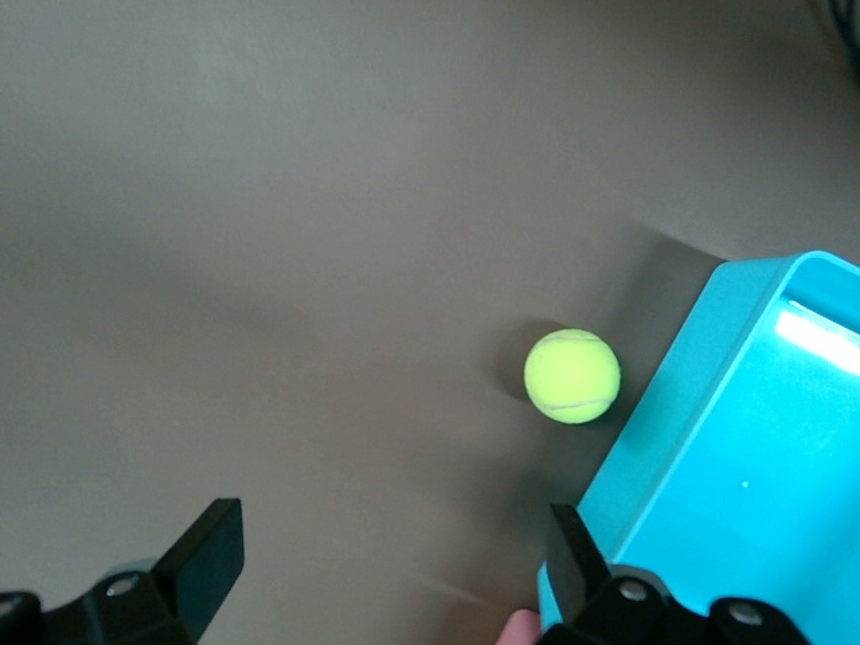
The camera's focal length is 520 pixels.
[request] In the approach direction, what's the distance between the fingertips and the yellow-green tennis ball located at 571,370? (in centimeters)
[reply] Close to 18.0 cm.
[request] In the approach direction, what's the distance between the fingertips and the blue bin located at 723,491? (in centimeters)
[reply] Close to 24.4 cm.
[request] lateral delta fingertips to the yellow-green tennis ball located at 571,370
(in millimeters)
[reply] 104 mm right, more or less.
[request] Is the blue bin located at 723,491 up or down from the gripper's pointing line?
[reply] The gripper should go down.
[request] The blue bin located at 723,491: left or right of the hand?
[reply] The blue bin located at 723,491? right.
